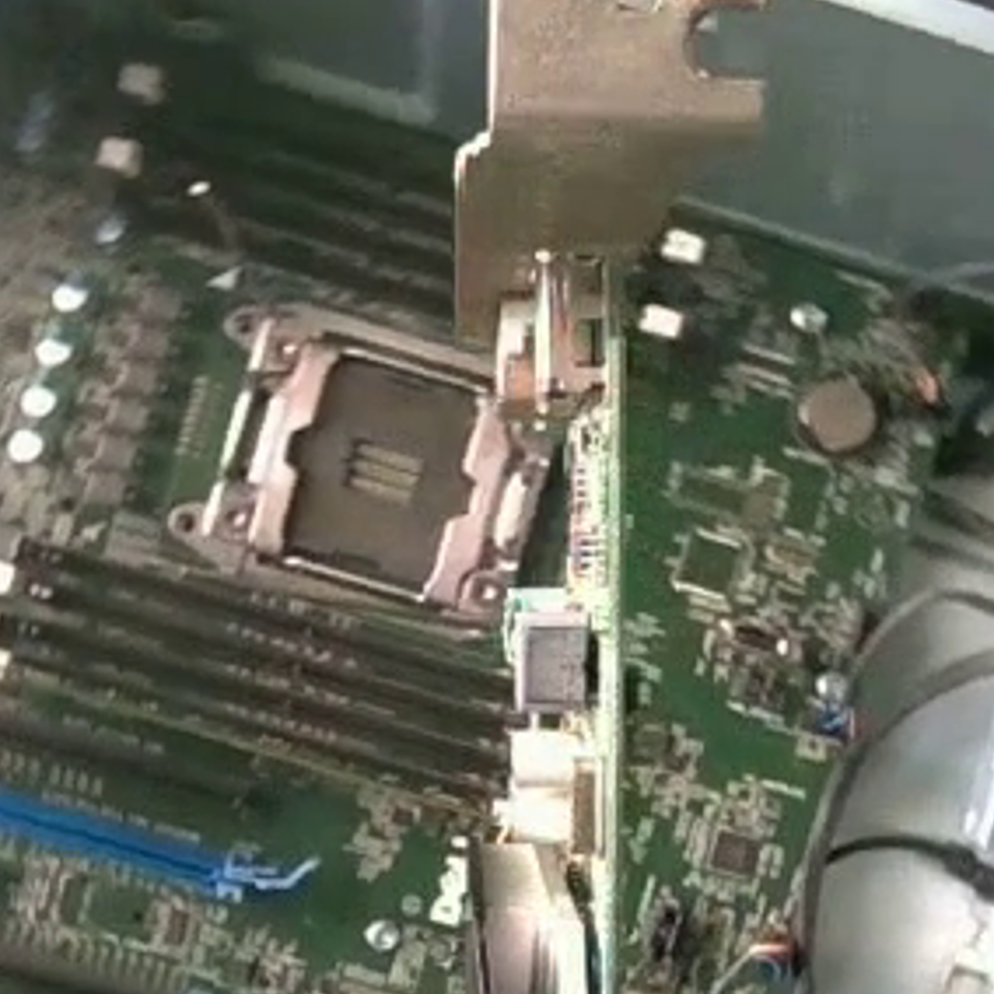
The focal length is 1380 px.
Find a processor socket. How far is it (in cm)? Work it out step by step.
Position in the image: (376, 477)
Edges: (231, 423), (533, 513)
Size in the image = sqrt((533 - 231)^2 + (513 - 423)^2) = 315 px
Real size: about 8.4 cm
Distance from the camera = focal length * real size / size in the image = 1380 * 8.4 / 315 = 36.8 cm
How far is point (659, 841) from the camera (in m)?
0.380
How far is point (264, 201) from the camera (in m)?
0.370
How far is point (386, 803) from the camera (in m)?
0.376
